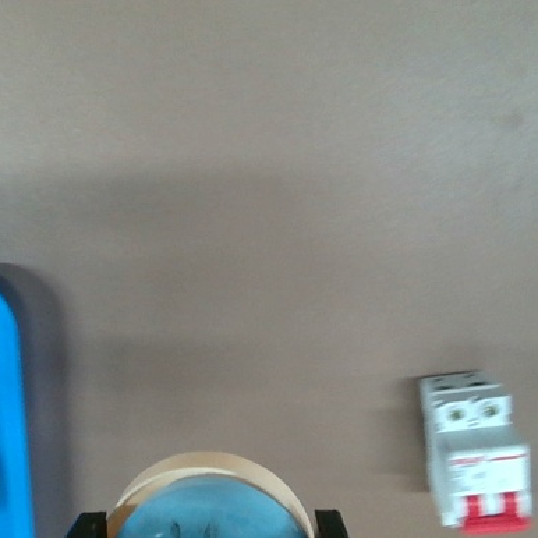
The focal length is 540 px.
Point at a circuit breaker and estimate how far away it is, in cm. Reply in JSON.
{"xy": [474, 449], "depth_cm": 26.6}
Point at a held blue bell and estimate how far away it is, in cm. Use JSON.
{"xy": [213, 523], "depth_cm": 13.5}
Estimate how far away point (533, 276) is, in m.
0.296
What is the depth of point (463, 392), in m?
0.289
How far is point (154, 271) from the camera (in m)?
0.321
